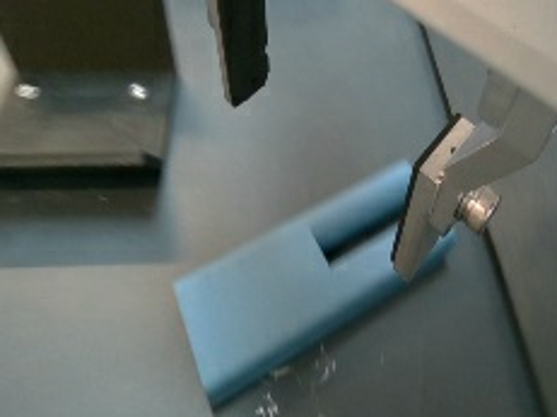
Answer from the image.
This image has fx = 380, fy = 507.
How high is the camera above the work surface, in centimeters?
approx. 18.6 cm
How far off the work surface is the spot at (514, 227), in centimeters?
approx. 1.8 cm
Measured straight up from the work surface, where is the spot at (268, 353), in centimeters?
approx. 1.8 cm
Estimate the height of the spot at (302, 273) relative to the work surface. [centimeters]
approx. 1.9 cm
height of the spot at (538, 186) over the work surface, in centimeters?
approx. 3.3 cm
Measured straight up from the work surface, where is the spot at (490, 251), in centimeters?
approx. 0.0 cm
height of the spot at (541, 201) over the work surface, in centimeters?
approx. 3.1 cm
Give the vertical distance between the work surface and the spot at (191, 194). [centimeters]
approx. 0.0 cm
